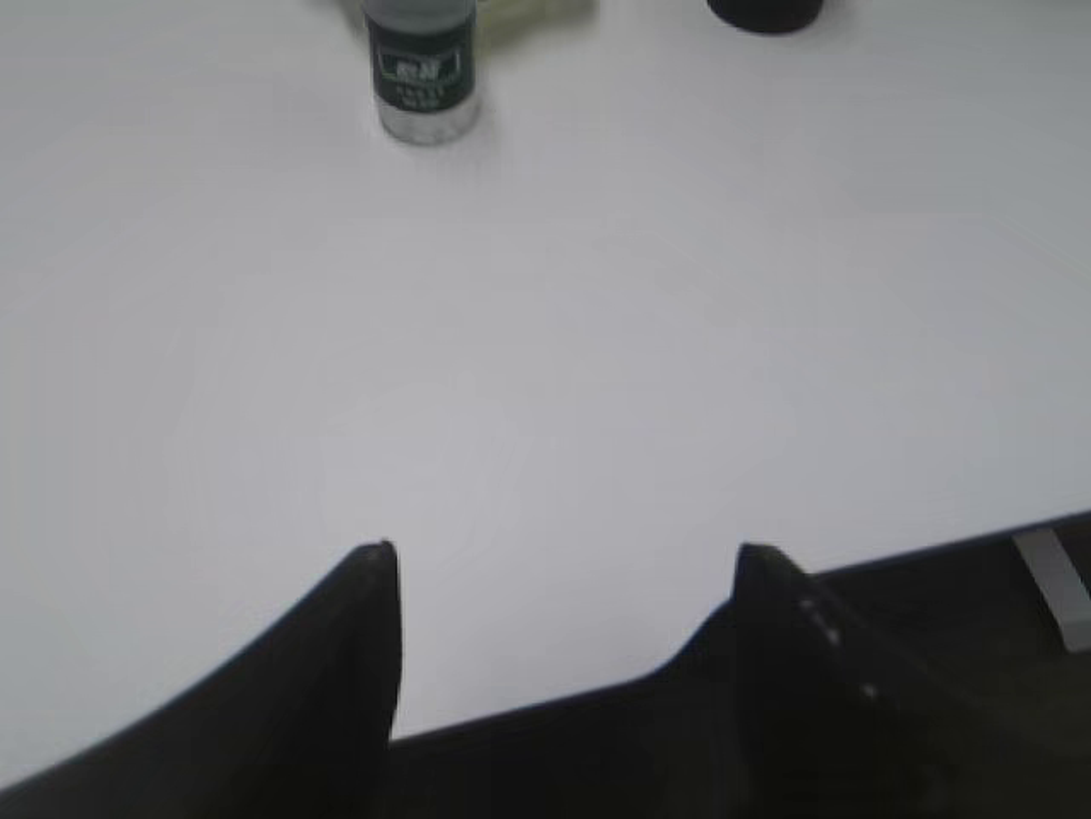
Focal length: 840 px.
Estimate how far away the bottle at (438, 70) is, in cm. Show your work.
Physical span: about 5.4 cm
Opposite edges: (374, 73), (475, 69)
Apparent span = sqrt((475 - 374)^2 + (73 - 69)^2) = 101 px
Distance = focal length * physical span / apparent span = 840 * 5.4 / 101 = 44.9 cm
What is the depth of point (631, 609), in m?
0.345
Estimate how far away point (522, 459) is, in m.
0.379
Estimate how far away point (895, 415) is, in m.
0.402
